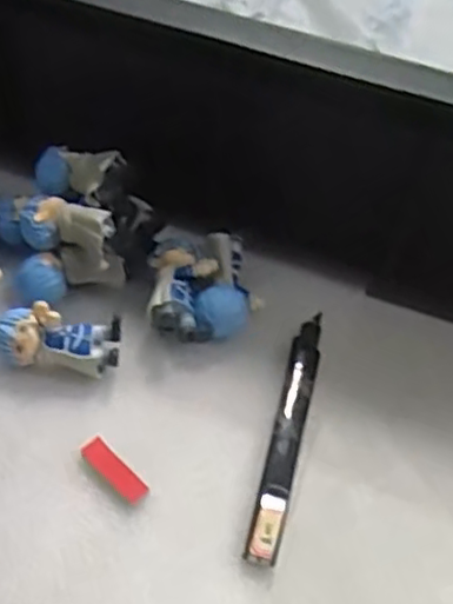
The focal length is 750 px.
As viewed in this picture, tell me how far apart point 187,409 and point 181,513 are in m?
0.057

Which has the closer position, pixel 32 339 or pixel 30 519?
pixel 30 519

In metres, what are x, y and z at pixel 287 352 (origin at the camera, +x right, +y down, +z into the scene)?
(0.031, 0.028, 0.391)

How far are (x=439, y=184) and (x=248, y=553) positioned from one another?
195 millimetres

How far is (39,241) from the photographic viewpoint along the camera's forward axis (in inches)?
15.15

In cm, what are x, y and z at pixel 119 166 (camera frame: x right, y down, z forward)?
(-5.5, -6.6, 38.6)

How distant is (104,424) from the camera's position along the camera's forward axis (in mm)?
361

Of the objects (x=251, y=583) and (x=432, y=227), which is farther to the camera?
(x=432, y=227)

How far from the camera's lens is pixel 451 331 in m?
0.427

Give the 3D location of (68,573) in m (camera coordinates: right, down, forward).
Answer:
(-0.068, 0.118, 0.308)

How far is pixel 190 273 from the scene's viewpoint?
392 millimetres

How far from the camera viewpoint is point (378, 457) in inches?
14.35

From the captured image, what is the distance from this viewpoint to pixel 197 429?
1.183 ft

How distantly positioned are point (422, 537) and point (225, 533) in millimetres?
93

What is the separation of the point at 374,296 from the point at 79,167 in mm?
175

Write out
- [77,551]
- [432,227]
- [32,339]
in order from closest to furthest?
[77,551], [32,339], [432,227]

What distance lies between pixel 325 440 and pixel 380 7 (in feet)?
0.868

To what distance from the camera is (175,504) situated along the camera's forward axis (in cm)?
33.4

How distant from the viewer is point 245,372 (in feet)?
1.262

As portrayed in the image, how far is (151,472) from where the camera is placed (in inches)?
13.52

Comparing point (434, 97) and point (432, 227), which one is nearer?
point (434, 97)

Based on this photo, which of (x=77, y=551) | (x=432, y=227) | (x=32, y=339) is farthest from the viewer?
(x=432, y=227)
